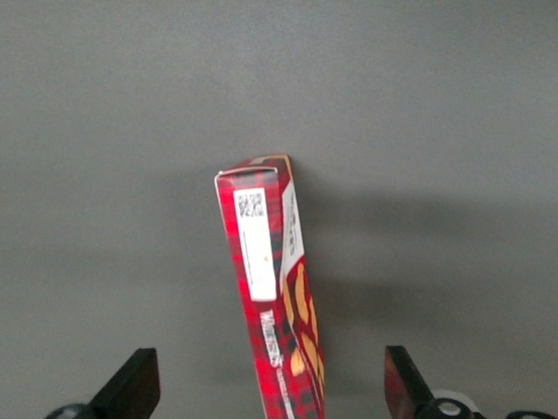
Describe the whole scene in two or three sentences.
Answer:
A narrow carton with a red and dark checked pattern is seen against a plain grey surface, with white label areas and orange-yellow shapes on its sides. Two dark gripper fingers reach in from the bottom edge, one on each side of it. Soft shadows fall across the grey surface.
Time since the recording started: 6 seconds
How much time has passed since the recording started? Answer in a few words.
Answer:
6 seconds
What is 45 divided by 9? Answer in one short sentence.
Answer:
45 divided by 9 is 5.
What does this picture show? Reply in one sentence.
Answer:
It shows a slim, checked carton between the two dark fingers of a gripper, against a plain grey surface.
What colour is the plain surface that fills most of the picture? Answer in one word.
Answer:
Grey
At what distance from the camera does point [219, 238] appear?
Answer:
35.7 cm
distance from camera to point [125, 280]?
Answer:
37.6 cm
If I'm looking through this camera, how far away is point [496, 80]?
Answer:
30.1 cm
